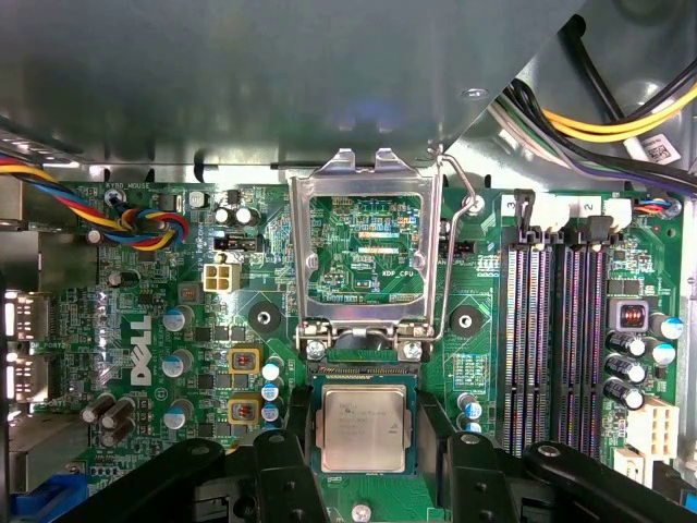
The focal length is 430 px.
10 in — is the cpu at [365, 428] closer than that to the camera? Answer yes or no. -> Yes.
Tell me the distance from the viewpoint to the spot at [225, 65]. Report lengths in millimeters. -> 79 mm from the camera.
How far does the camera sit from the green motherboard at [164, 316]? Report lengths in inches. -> Maybe 6.1 in.
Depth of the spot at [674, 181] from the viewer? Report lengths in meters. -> Close to 0.146 m.
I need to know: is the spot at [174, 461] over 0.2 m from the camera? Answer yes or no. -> No.
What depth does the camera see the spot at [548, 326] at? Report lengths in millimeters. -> Somewhere near 159 mm.
